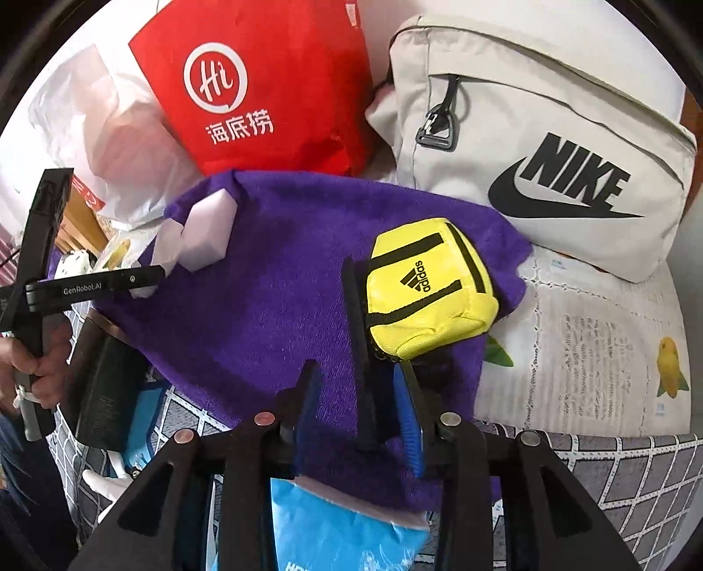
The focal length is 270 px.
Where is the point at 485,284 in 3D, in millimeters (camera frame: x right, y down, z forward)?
(67, -7, 131)

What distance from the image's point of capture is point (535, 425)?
0.14 m

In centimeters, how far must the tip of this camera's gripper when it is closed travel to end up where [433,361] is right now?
4.1

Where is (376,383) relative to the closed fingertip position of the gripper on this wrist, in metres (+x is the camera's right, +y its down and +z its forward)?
(0.010, 0.011, 0.017)

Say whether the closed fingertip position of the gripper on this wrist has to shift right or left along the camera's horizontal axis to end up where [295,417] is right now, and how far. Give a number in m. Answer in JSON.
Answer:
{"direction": "left", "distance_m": 0.021}

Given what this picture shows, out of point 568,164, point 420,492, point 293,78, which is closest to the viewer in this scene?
point 420,492

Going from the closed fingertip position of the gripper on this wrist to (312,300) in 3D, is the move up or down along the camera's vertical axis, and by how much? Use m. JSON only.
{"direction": "up", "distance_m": 0.035}

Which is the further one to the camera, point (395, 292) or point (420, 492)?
point (395, 292)

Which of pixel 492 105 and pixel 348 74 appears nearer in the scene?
pixel 492 105

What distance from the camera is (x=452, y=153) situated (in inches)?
6.72

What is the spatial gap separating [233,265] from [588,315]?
12.35 inches

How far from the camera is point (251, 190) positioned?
26.8 cm

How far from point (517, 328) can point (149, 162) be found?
453 mm

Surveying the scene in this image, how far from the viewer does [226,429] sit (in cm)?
16.2

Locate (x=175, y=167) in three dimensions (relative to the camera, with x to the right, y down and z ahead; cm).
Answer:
(-25.6, -18.5, 28.4)

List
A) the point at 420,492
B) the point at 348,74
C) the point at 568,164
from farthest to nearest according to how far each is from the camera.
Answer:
the point at 348,74 → the point at 568,164 → the point at 420,492

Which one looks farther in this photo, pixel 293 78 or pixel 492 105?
pixel 293 78

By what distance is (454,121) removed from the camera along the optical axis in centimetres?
16.0

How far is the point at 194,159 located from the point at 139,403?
0.30 metres

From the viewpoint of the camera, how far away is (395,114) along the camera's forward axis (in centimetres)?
19.9

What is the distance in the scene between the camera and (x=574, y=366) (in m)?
0.14

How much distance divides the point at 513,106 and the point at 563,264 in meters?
0.14

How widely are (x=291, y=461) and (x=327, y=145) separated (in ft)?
0.82

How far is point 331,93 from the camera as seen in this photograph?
17.9 cm

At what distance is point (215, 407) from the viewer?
13.6 centimetres

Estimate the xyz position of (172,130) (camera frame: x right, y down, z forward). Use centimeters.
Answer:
(-27.1, -24.6, 26.9)

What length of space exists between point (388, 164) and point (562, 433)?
304 millimetres
